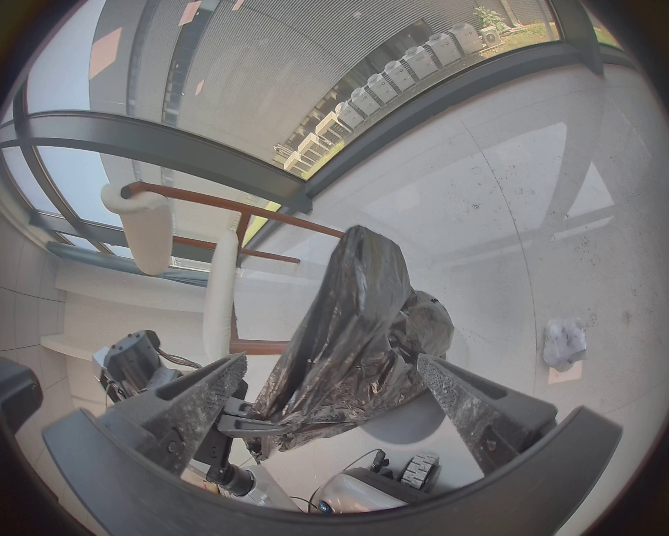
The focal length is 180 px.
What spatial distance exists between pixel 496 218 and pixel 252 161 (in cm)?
96.1

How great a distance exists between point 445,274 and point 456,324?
12.8cm

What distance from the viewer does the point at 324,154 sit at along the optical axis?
0.777m

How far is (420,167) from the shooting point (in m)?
0.508

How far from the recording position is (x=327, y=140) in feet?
2.285

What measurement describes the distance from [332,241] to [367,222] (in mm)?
196

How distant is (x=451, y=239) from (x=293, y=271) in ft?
2.596

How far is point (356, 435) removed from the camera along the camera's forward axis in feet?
1.669

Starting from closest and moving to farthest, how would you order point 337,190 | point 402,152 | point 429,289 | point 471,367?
point 471,367, point 429,289, point 402,152, point 337,190

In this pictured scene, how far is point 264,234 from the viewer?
136.1 centimetres

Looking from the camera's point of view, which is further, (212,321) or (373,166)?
(373,166)

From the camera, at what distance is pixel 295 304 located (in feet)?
3.042

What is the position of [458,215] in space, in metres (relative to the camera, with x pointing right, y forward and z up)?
(0.328, 0.410, 0.145)

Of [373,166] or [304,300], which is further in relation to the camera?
[304,300]

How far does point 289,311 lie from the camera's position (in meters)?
0.967

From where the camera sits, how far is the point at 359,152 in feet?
2.200

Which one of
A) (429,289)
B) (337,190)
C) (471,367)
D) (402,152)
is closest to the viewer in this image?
(471,367)

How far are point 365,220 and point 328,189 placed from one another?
0.341 meters

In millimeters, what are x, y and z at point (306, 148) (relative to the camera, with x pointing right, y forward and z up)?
(-132, 733, 565)

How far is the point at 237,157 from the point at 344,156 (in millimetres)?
491

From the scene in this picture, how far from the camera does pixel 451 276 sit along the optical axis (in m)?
0.408

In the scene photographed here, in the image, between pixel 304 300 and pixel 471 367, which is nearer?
pixel 471 367

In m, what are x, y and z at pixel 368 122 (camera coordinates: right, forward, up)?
(0.138, 0.602, 0.605)
